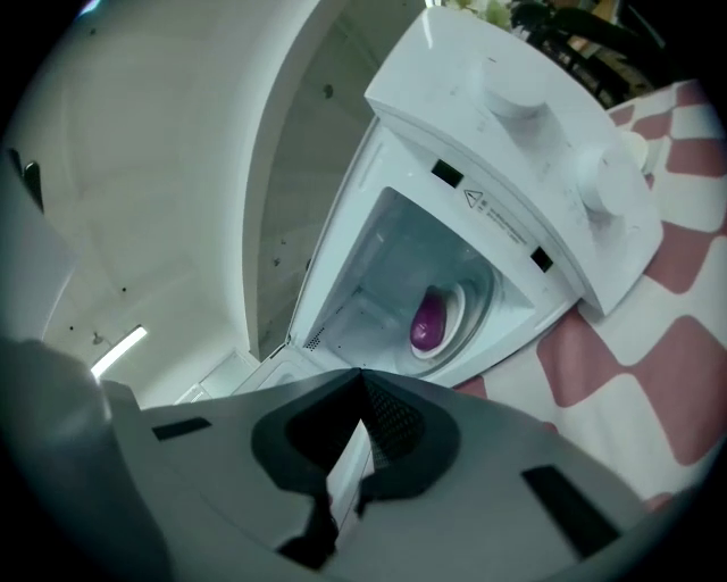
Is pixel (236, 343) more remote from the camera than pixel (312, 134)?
Yep
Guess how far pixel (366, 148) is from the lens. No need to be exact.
11 cm
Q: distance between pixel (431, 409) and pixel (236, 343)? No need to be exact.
373 cm
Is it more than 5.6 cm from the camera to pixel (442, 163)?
Yep
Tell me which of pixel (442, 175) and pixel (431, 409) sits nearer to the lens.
Pixel (431, 409)
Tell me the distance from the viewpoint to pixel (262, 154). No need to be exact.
97 cm
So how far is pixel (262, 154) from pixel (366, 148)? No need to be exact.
145 cm
